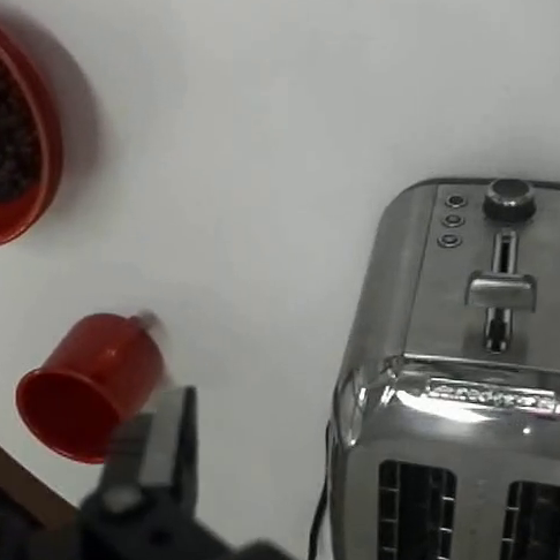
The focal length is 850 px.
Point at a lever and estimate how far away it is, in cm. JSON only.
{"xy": [501, 292], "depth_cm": 40.9}
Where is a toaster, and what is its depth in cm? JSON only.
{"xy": [486, 454], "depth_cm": 38.2}
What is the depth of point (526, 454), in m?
0.38
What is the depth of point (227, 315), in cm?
63.7
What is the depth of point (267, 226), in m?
0.58
